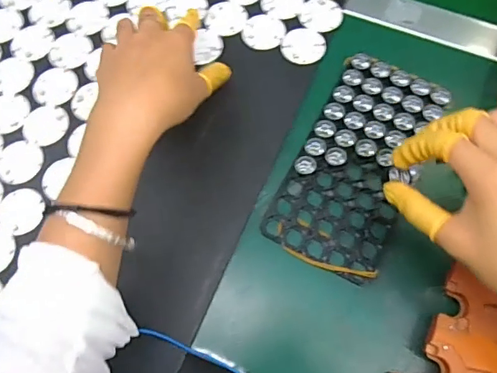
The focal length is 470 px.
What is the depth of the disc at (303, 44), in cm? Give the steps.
Endpoints: (280, 46), (326, 46)
Real size ≈ 4.5 cm
Apparent size = 326 − 280 = 46 px
Depth = focal length × real size / apparent size = 470 × 4.5 / 46 = 46.0 cm
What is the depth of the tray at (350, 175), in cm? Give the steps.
Endpoints: (396, 68), (311, 265)
Real size ≈ 18.8 cm
Apparent size = √((396 − 311)² + (265 − 68)²) = 215 px
Depth = focal length × real size / apparent size = 470 × 18.8 / 215 = 41.1 cm
